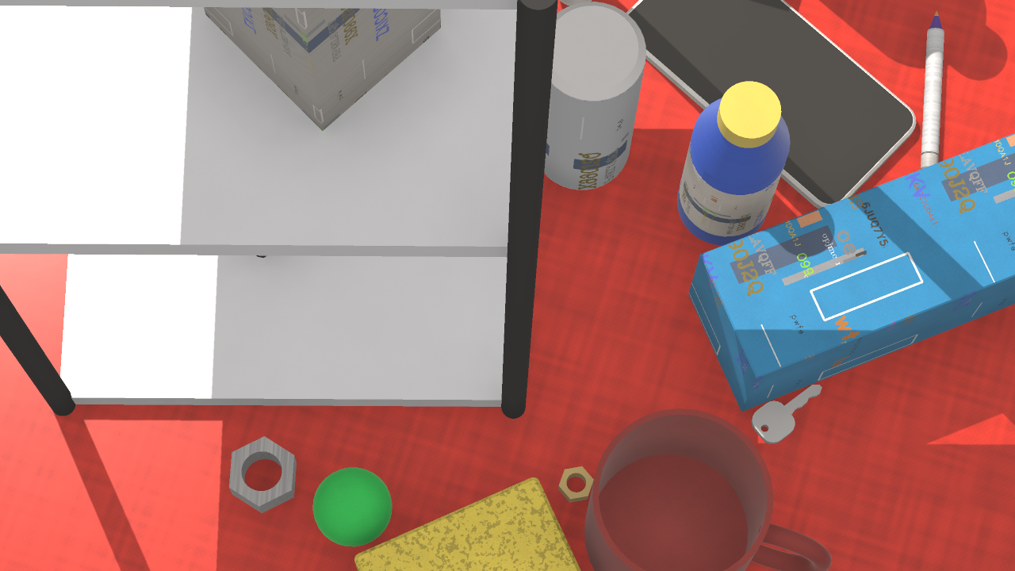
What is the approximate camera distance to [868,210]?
1.158 metres

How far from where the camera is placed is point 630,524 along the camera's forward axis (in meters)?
1.171

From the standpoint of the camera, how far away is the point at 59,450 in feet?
3.883

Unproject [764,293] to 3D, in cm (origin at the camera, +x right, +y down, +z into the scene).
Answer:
(12.9, 0.4, 114.4)

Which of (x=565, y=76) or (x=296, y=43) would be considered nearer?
(x=296, y=43)

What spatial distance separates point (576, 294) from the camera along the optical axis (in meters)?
1.213

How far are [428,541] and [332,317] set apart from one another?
0.136 m

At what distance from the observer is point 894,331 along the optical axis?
1.156 metres

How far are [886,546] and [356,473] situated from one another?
0.907 ft

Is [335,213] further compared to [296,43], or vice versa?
[335,213]

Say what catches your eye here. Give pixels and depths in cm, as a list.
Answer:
- can (593,94): 110.6 cm
- ball (352,507): 113.6 cm

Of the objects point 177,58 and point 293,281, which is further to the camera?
point 293,281

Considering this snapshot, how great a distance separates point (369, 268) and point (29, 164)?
0.928ft

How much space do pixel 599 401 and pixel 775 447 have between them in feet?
0.314

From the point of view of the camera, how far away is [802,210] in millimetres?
1230

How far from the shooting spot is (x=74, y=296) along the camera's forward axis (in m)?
1.195

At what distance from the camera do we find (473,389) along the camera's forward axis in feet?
3.879

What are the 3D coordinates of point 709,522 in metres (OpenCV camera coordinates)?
(0.104, 0.122, 1.172)
